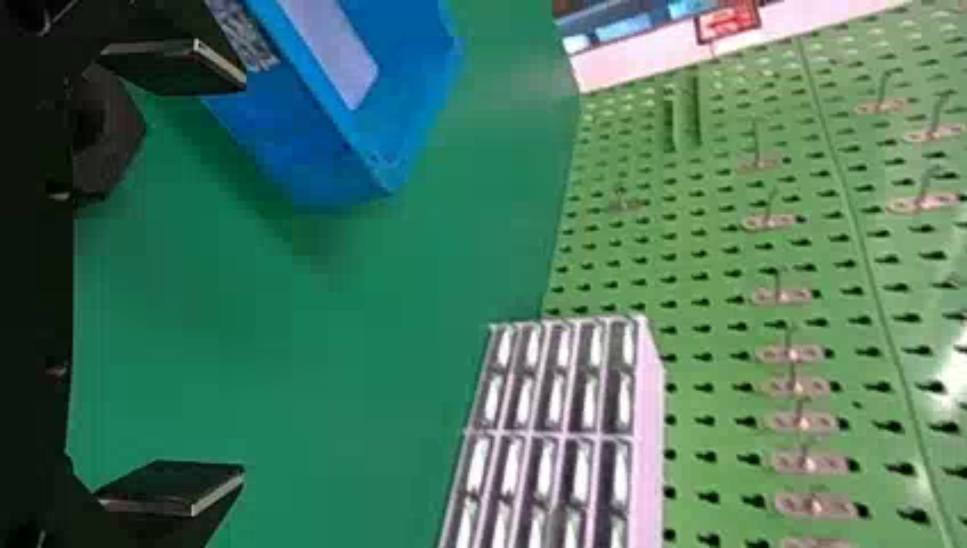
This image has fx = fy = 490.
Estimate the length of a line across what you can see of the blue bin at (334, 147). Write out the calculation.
Real size ≈ 20.3 cm
Edge pixels: (206, 103), (443, 103)
Size in pixels = 443 - 206 = 237 px
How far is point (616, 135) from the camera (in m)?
1.14
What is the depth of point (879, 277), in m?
0.68
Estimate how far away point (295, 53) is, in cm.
31.4
